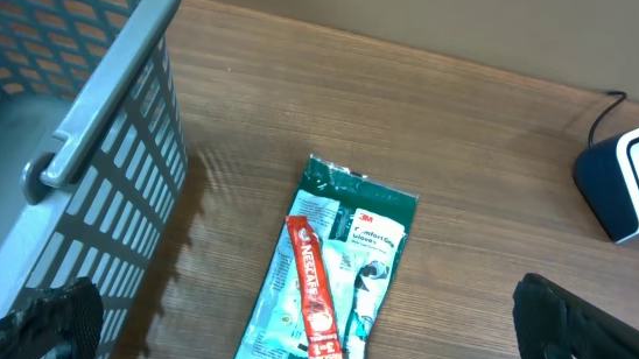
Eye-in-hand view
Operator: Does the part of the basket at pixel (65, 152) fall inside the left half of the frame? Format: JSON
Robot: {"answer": "yes"}
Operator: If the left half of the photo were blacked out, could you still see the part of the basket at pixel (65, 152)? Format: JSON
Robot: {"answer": "no"}
